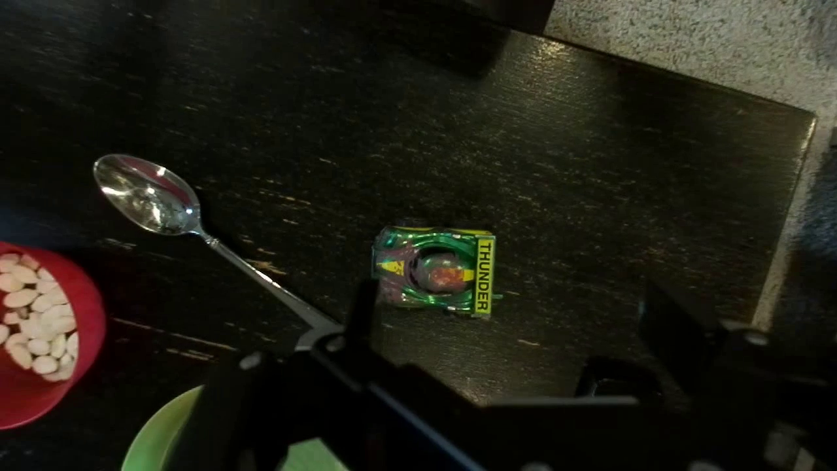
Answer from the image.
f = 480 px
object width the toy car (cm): 5.0
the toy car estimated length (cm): 7.7
